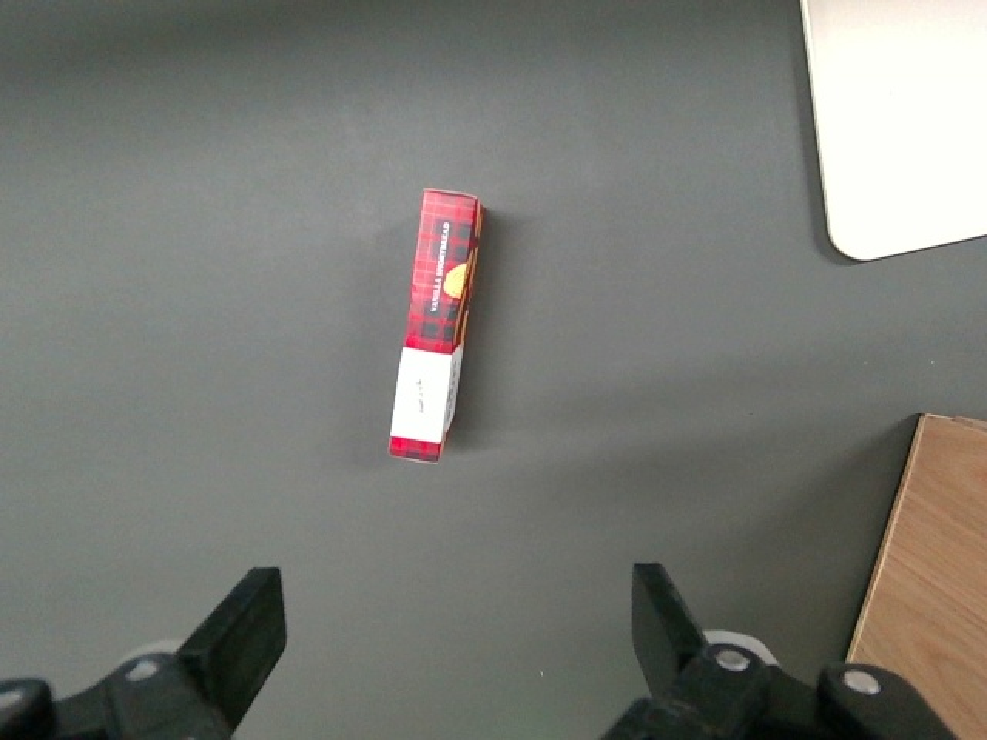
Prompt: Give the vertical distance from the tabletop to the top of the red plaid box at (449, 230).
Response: approx. 10.3 centimetres

